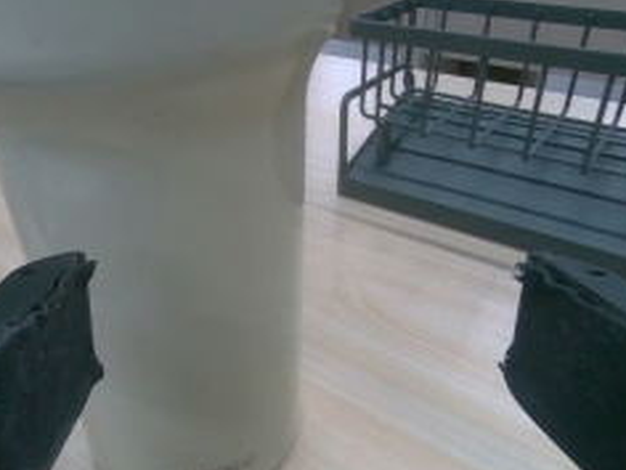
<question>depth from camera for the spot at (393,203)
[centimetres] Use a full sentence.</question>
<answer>The z-distance from the camera to the spot at (393,203) is 34.3 centimetres.</answer>
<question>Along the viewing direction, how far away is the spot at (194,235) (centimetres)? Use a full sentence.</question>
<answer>From the lens, the spot at (194,235) is about 12.7 centimetres away.</answer>
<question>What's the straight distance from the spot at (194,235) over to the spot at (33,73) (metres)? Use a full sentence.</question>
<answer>Between the spot at (194,235) and the spot at (33,73), the distance is 0.048 metres.</answer>
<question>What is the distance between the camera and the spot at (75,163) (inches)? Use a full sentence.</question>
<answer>Along the camera's viewing axis, the spot at (75,163) is 4.4 inches out.</answer>
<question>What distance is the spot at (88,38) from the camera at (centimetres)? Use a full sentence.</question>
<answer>The spot at (88,38) has a depth from the camera of 9.4 centimetres.</answer>
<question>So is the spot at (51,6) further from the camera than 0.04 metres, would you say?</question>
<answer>yes</answer>
